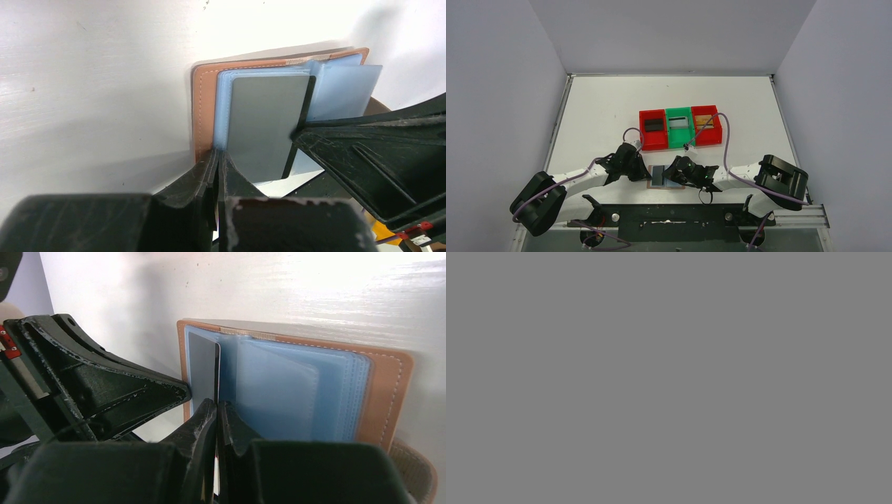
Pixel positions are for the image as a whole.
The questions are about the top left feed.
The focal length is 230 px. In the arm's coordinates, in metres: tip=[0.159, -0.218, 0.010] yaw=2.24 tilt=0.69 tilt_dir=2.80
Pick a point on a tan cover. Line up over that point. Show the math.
Tan cover: pixel (202, 105)
Where the gripper would land: (213, 149)
Gap right in the image ~ -0.008 m
Gap up in the image ~ 0.036 m
Image right, in the arm's axes = (cos(yaw), sin(yaw)) = (cos(2.24), sin(2.24)) = (-0.620, 0.784)
Image up, in the arm's axes = (-sin(yaw), cos(yaw)) = (-0.784, -0.620)
Move = gap right * image right + gap up * image up = -0.008 * (-0.620, 0.784) + 0.036 * (-0.784, -0.620) = (-0.023, -0.029) m
Target = tip + move = (0.159, -0.218) + (-0.023, -0.029) = (0.136, -0.247) m
Distance to move = sqrt((-0.023)**2 + (-0.029)**2) = 0.037 m
Lined up to begin with (within 0.02 m)? 0.037 >= 0.02, so no
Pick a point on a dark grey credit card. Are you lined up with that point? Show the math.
Dark grey credit card: pixel (265, 126)
Where the gripper would land: (213, 149)
Gap right in the image ~ 0.030 m
Gap up in the image ~ 0.016 m
Image right, in the arm's axes = (cos(yaw), sin(yaw)) = (cos(2.24), sin(2.24)) = (-0.620, 0.784)
Image up, in the arm's axes = (-sin(yaw), cos(yaw)) = (-0.784, -0.620)
Move = gap right * image right + gap up * image up = 0.030 * (-0.620, 0.784) + 0.016 * (-0.784, -0.620) = (-0.031, 0.014) m
Target = tip + move = (0.159, -0.218) + (-0.031, 0.014) = (0.128, -0.204) m
Distance to move = sqrt((-0.031)**2 + 0.014**2) = 0.034 m
Lined up (within 0.02 m)? 0.034 >= 0.02, so no
